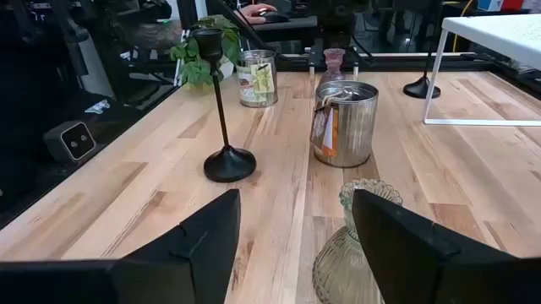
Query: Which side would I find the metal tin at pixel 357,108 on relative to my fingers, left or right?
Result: For the metal tin at pixel 357,108, it's right.
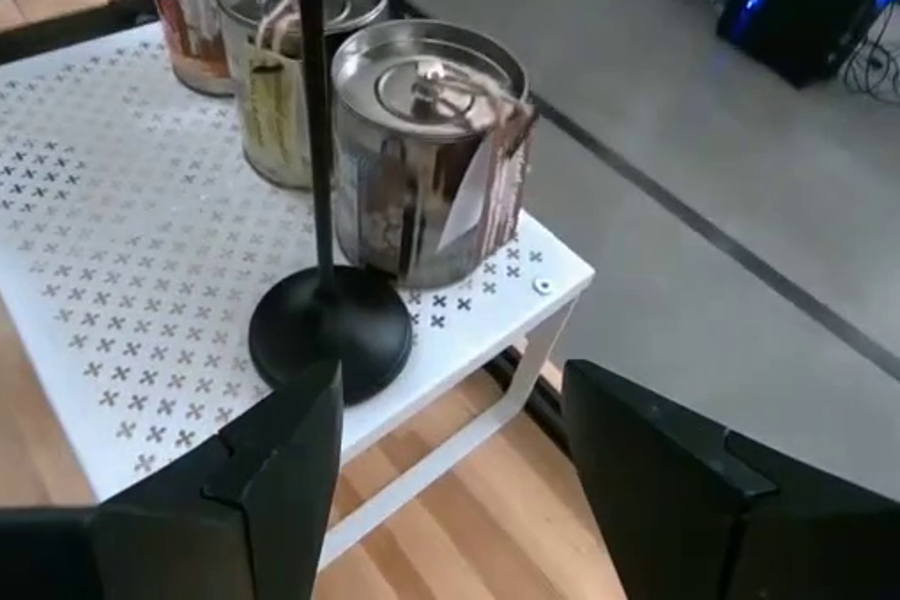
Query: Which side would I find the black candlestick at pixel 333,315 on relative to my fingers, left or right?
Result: For the black candlestick at pixel 333,315, it's left.
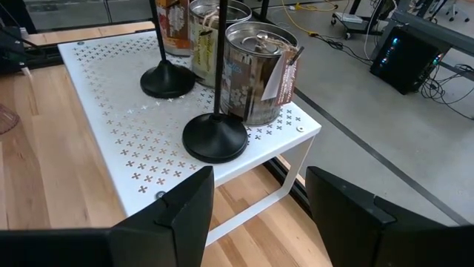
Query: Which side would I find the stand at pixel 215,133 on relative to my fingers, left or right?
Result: For the stand at pixel 215,133, it's left.
